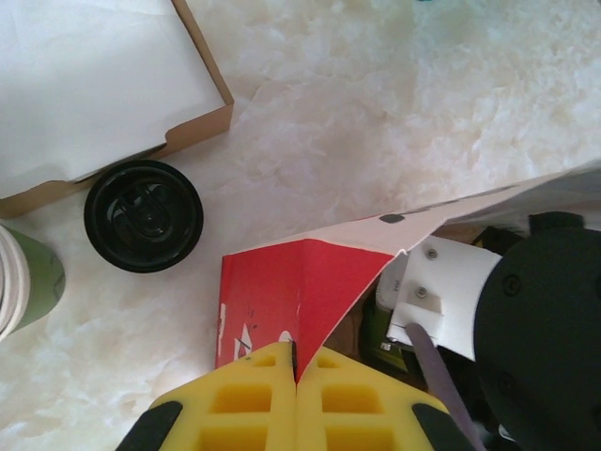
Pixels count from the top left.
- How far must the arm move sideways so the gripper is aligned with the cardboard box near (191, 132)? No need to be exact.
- Left 0.09m.
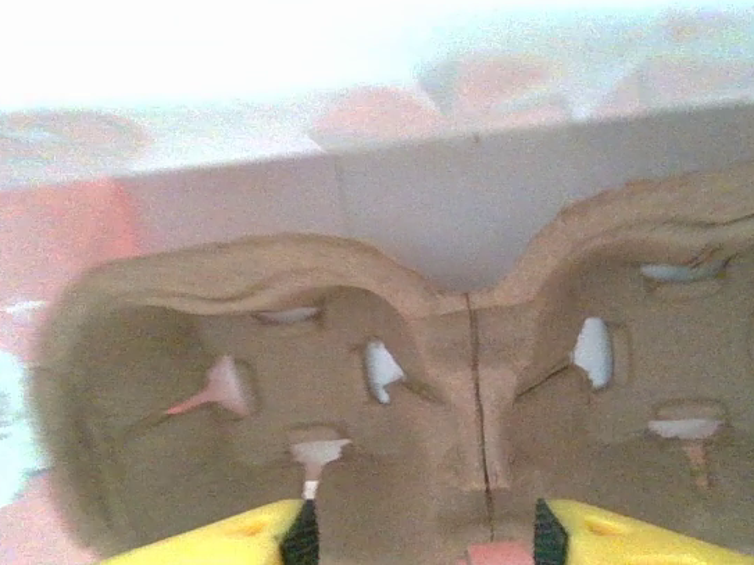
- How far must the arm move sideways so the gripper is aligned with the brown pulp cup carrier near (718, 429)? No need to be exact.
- Right 0.09m.
